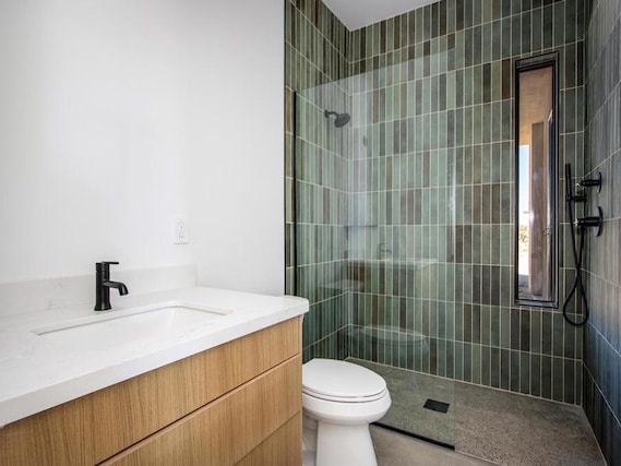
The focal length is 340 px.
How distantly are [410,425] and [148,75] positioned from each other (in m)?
2.18

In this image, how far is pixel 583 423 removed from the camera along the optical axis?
1.97m

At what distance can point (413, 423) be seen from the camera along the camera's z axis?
1.94 meters

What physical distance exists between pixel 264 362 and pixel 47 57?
1.17 m

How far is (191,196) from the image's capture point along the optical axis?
1541 mm

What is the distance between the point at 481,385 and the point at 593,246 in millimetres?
1147

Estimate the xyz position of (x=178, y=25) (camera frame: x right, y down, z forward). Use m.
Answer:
(-0.58, -0.91, 1.49)

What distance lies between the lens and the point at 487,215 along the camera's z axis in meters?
2.34

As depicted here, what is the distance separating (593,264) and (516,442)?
1.06 m

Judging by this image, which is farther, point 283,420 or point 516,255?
point 516,255

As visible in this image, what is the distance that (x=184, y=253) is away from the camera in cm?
150

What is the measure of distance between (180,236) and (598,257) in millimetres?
2109

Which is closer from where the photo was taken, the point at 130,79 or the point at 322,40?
the point at 130,79

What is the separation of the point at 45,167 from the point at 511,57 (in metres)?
2.71

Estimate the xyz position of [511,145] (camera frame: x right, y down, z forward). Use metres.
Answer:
(1.34, -0.58, 2.30)

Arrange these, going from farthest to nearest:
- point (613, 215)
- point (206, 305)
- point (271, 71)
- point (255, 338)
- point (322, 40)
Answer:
point (322, 40) > point (271, 71) > point (613, 215) > point (206, 305) > point (255, 338)

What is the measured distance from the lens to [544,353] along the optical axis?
225 centimetres

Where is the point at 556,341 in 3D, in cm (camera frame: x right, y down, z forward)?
(158, 70, 223)

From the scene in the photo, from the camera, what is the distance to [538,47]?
7.43 feet

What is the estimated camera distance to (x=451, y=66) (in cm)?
241

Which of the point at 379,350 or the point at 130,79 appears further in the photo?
the point at 379,350

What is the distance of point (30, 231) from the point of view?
3.38ft

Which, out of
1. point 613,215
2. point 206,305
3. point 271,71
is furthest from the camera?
point 271,71
